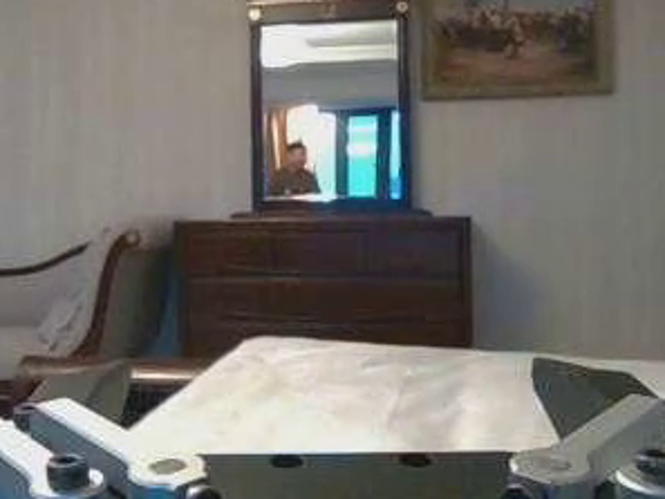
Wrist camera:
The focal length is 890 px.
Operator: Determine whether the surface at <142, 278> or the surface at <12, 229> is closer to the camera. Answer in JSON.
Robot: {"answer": "surface at <142, 278>"}
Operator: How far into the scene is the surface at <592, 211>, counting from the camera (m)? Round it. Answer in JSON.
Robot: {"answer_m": 3.7}
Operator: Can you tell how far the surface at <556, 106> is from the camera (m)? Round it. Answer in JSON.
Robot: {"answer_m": 3.7}
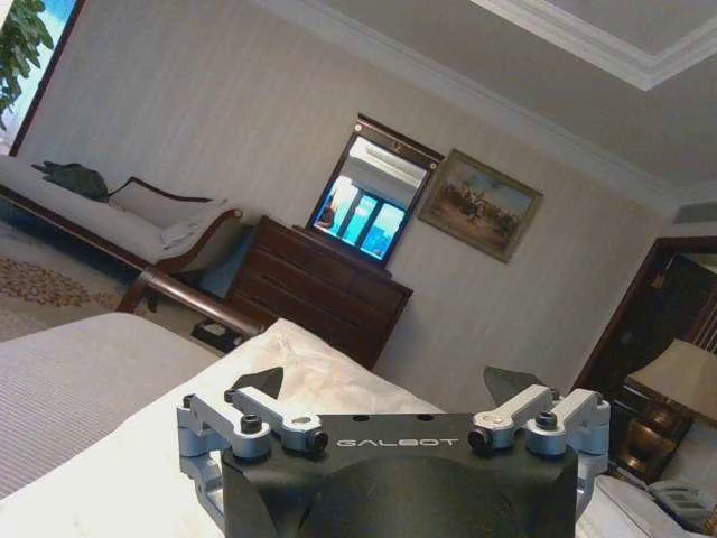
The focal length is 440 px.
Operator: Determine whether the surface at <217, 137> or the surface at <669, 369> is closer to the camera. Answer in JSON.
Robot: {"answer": "surface at <669, 369>"}
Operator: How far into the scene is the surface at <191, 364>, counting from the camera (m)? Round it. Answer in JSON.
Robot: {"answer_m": 1.3}
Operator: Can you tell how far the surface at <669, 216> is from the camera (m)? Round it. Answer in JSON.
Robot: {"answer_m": 3.3}
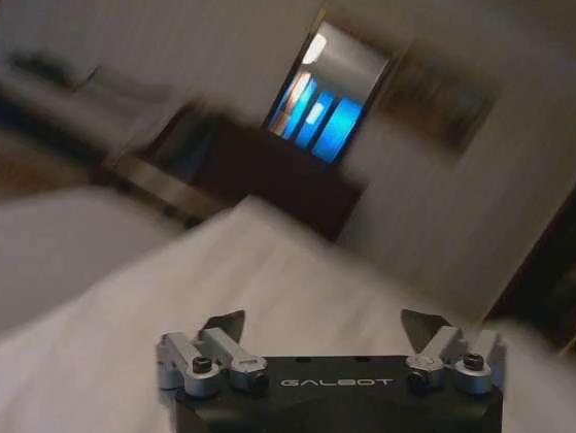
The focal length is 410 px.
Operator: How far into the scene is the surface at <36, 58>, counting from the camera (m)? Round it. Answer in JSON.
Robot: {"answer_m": 3.1}
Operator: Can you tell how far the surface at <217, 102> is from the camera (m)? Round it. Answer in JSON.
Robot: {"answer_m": 2.8}
